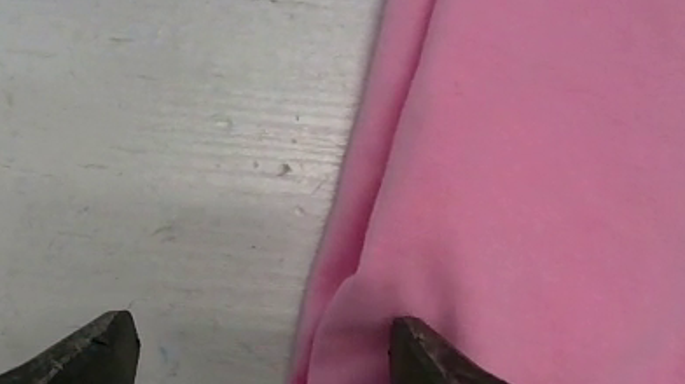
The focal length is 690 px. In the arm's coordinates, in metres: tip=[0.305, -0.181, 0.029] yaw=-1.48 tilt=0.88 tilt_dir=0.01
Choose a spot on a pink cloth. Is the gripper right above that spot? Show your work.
Pink cloth: pixel (598, 182)
Spot straight below the gripper: (256, 323)
Offset right in the picture ≈ 0.084 m
Offset up in the picture ≈ 0.034 m
Picture right, in the arm's axes = (cos(yaw), sin(yaw)) = (cos(-1.48), sin(-1.48)) = (0.091, -0.996)
Picture up, in the arm's axes = (-sin(yaw), cos(yaw)) = (0.996, 0.091)
Move = offset right × picture right + offset up × picture up = 0.084 × (0.091, -0.996) + 0.034 × (0.996, 0.091) = (0.042, -0.081) m
Target = tip + move = (0.305, -0.181) + (0.042, -0.081) = (0.347, -0.262) m
Length of the move = √(0.042² + (-0.081)²) = 0.091 m
Lined up (within 0.02 m)? 0.091 ≥ 0.02, so no
